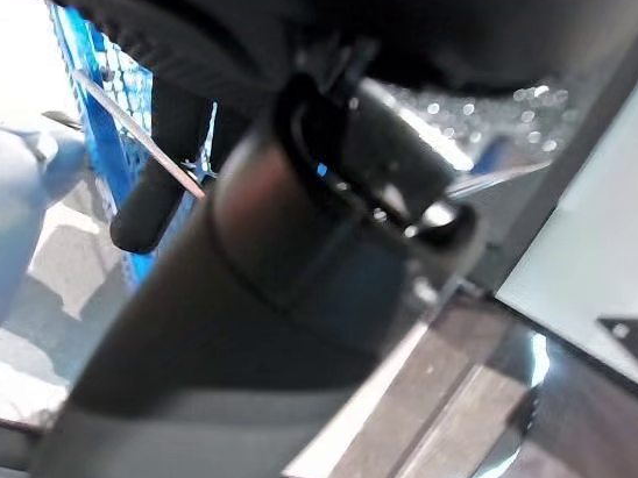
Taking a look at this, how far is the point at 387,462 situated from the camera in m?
0.658

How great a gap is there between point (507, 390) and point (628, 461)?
182mm

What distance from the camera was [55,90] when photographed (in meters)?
0.411

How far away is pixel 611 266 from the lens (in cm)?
45.0

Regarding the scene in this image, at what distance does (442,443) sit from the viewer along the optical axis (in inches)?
24.68

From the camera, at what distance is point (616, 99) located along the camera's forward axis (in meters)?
0.498

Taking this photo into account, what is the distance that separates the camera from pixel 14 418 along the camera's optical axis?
502mm

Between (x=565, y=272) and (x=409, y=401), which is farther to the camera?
(x=409, y=401)

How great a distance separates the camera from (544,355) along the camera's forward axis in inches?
24.82

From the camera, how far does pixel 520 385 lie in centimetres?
64.1

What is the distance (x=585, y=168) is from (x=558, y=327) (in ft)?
0.772

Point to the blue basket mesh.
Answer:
(110, 158)

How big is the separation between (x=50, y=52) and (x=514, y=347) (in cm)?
78.7

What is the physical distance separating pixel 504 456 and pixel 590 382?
0.247 metres

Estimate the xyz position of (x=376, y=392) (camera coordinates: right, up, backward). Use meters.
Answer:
(0.119, -0.322, -0.731)

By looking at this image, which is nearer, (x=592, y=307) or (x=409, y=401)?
(x=592, y=307)

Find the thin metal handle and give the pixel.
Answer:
[135, 129]

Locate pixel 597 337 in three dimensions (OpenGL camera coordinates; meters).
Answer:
(0.338, -0.120, -0.430)
